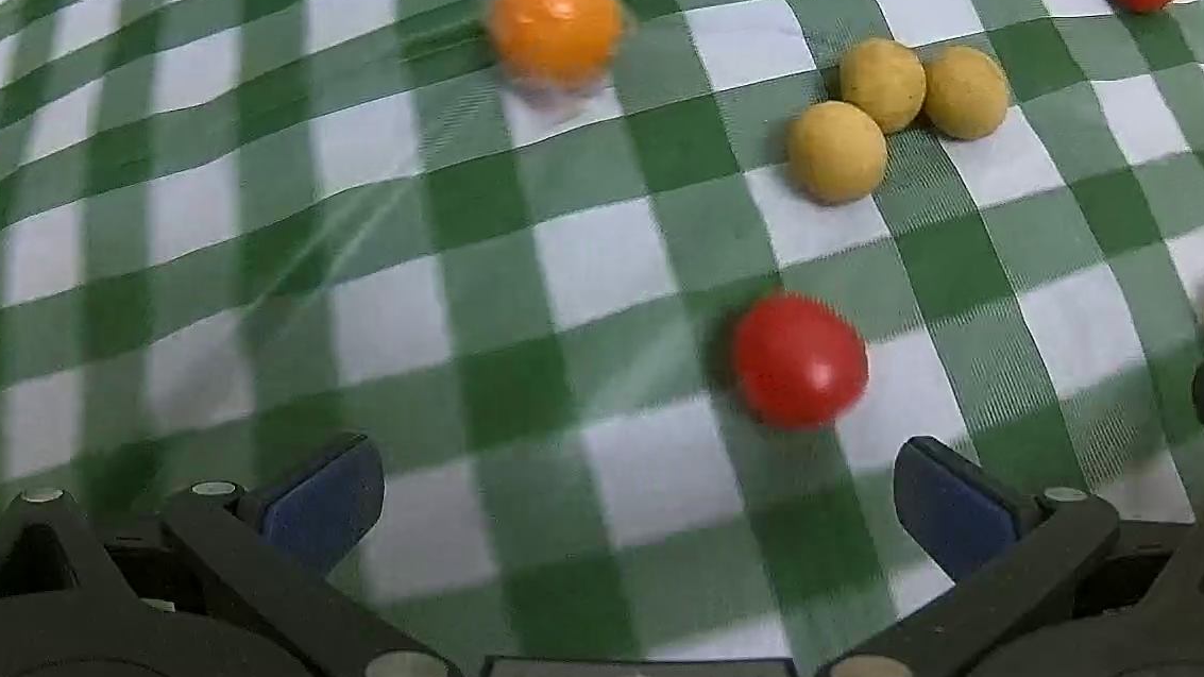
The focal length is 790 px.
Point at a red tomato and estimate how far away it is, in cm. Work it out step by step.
Location: (803, 369)
Endpoints: (745, 312), (844, 411)
Size in pixels = sqrt((844 - 745)^2 + (411 - 312)^2) = 140 px
Physical size: about 3.2 cm
Depth = focal length * physical size / size in pixels = 790 * 3.2 / 140 = 18.1 cm
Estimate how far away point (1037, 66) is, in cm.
22.3
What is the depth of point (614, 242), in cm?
20.5
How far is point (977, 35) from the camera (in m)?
0.228
